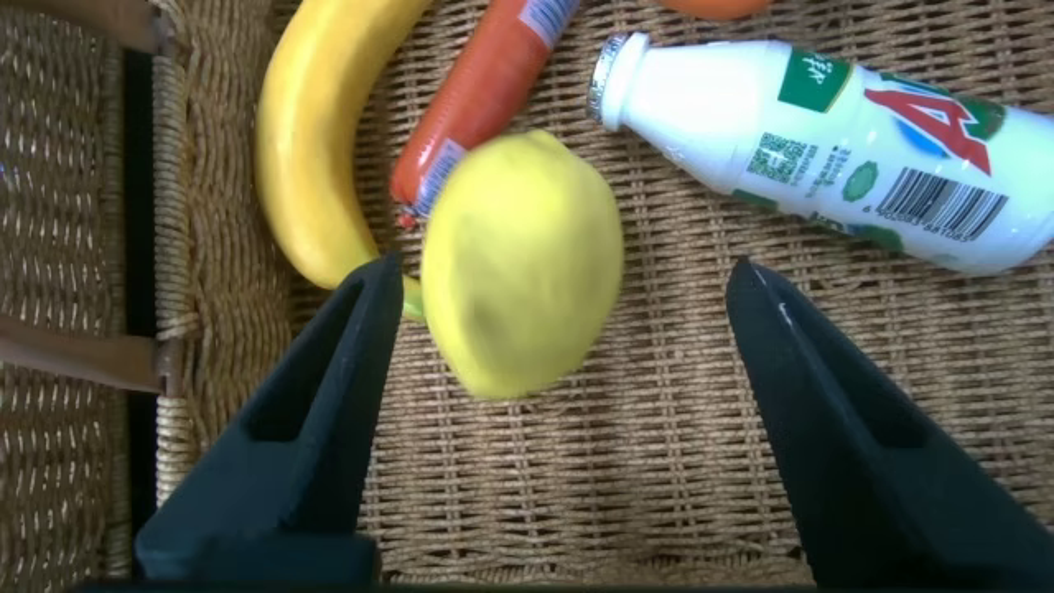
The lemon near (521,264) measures 6 cm across.
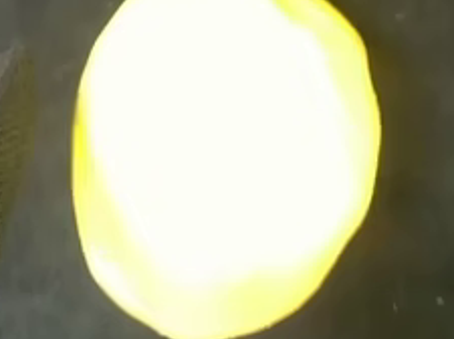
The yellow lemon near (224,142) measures 7 cm across.
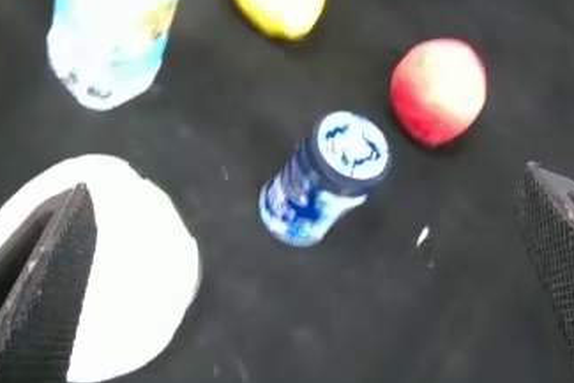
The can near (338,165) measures 4 cm across.
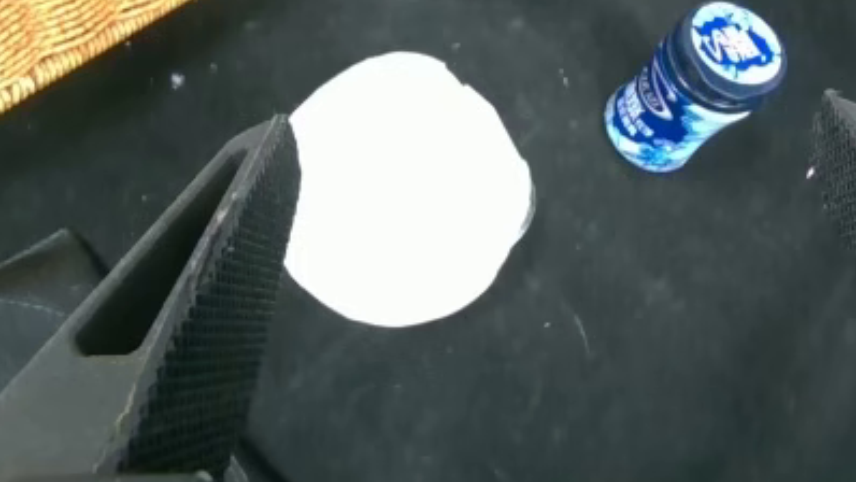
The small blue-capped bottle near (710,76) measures 4 cm across.
